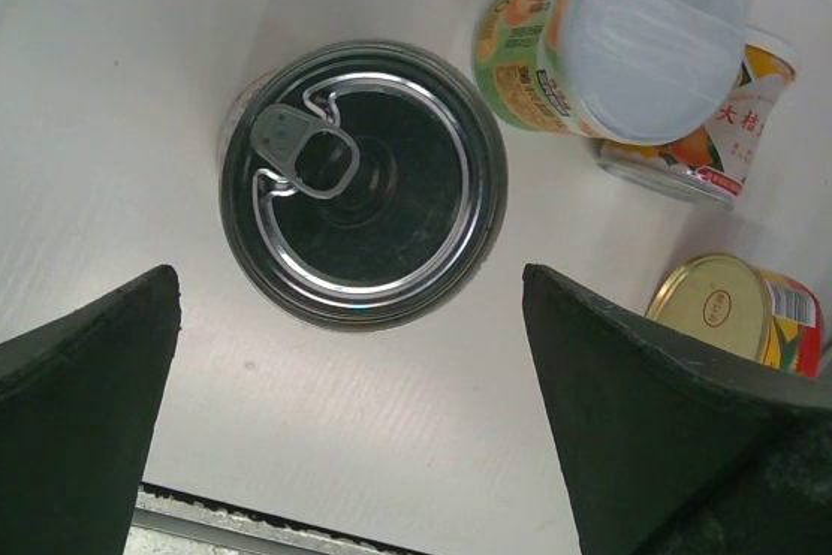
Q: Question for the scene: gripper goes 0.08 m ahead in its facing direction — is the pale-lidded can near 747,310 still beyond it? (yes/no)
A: no
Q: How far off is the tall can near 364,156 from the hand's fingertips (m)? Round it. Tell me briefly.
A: 0.04 m from the fingertips.
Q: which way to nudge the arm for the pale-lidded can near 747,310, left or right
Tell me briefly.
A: Right, no doubt.
